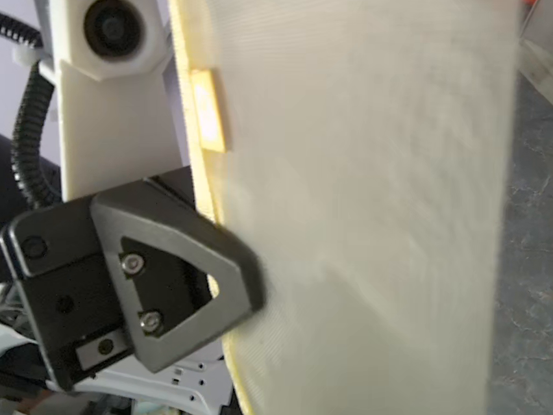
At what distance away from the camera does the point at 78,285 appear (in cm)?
15.6

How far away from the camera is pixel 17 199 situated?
0.710 ft

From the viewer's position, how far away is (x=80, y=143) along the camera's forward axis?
0.527 feet

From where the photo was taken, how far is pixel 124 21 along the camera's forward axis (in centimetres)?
15.3

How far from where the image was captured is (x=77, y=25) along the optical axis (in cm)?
14.3

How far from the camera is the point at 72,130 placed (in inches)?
6.20

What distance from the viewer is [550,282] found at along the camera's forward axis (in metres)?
0.406

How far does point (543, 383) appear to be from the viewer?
1.230 ft

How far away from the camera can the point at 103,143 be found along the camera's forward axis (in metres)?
0.165
